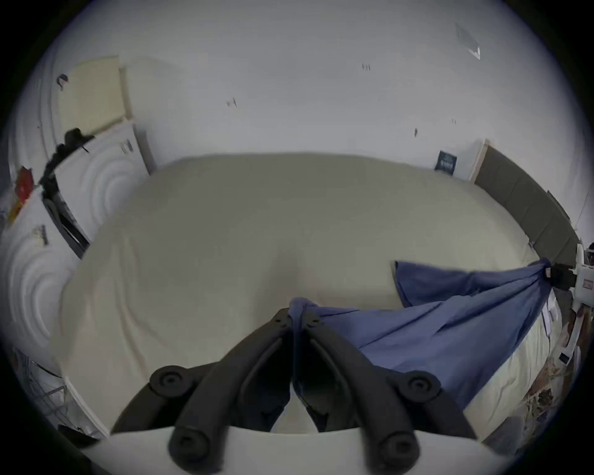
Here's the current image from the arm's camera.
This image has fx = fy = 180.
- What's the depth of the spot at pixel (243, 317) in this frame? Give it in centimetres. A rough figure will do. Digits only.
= 25
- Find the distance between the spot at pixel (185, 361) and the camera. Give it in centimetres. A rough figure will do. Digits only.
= 19
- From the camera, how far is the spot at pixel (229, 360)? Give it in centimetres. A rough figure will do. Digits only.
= 6
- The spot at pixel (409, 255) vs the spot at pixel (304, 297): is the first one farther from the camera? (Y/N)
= Y.
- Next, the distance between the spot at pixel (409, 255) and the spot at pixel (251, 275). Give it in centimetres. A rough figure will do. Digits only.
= 34
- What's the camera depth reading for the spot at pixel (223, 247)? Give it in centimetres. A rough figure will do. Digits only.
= 35
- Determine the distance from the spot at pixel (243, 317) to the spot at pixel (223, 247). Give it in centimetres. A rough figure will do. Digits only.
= 16
